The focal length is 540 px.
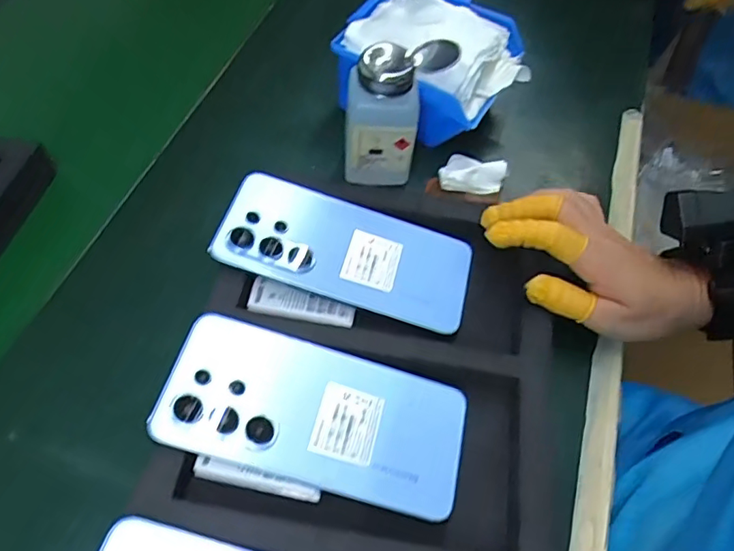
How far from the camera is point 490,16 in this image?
1.602 feet

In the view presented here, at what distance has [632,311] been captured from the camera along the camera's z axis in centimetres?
33.9

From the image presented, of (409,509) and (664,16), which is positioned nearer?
(409,509)

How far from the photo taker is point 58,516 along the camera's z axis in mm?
309

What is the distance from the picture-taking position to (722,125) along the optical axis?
2.831 ft

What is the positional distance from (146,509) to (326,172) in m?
0.277

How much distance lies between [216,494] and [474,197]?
0.293 metres

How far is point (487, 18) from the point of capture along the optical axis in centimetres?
48.7

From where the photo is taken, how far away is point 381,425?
0.313 metres

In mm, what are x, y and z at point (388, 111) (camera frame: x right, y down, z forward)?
(16, -118, 388)

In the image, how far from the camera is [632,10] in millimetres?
683

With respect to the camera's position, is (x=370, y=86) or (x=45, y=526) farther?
(x=370, y=86)

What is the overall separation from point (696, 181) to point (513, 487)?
2.634 feet

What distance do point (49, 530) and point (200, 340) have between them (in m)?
0.135

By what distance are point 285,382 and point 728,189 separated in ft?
2.936

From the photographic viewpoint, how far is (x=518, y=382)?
0.328 m

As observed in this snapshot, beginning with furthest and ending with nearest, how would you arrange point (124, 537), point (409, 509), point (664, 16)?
point (664, 16) → point (409, 509) → point (124, 537)

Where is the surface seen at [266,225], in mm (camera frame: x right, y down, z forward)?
(-68, -34, 368)

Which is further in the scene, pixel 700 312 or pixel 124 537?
pixel 700 312

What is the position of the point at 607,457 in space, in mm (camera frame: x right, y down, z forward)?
(151, 114, 338)

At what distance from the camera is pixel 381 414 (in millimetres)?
316

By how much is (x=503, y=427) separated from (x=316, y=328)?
5.06 inches

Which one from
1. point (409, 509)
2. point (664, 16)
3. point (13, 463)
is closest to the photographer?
point (409, 509)
